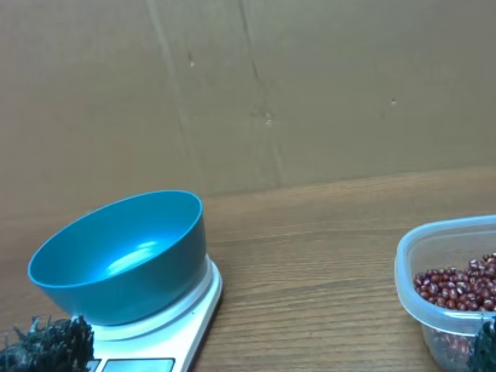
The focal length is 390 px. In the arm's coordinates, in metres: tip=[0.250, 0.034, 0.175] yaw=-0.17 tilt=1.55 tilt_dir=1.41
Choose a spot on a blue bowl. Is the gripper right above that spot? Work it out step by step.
Blue bowl: at (127, 275)
Going straight down, the gripper lands: below the picture
Gap right in the picture ~ -0.149 m
Gap up in the picture ~ 0.184 m
Picture right, in the arm's axes = (cos(yaw), sin(yaw)) = (cos(-0.17), sin(-0.17)) = (0.986, -0.169)
Picture up, in the arm's axes = (-sin(yaw), cos(yaw)) = (0.169, 0.986)
Move = gap right * picture right + gap up * picture up = -0.149 * (0.986, -0.169) + 0.184 * (0.169, 0.986) = (-0.116, 0.207) m
New position = tip + move = (0.250, 0.034) + (-0.116, 0.207) = (0.134, 0.241) m
Distance to move = sqrt((-0.116)**2 + 0.207**2) = 0.237 m
Lined up (within 0.02 m)? 0.237 >= 0.02, so no
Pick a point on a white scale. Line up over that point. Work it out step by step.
White scale: at (146, 349)
Going straight down, the gripper lands: below the picture
Gap right in the picture ~ -0.159 m
Gap up in the picture ~ 0.179 m
Picture right, in the arm's axes = (cos(yaw), sin(yaw)) = (cos(-0.17), sin(-0.17)) = (0.986, -0.169)
Picture up, in the arm's axes = (-sin(yaw), cos(yaw)) = (0.169, 0.986)
Move = gap right * picture right + gap up * picture up = -0.159 * (0.986, -0.169) + 0.179 * (0.169, 0.986) = (-0.127, 0.203) m
New position = tip + move = (0.250, 0.034) + (-0.127, 0.203) = (0.123, 0.237) m
Distance to move = sqrt((-0.127)**2 + 0.203**2) = 0.239 m
Lined up before moving (within 0.02 m)? 0.239 >= 0.02, so no
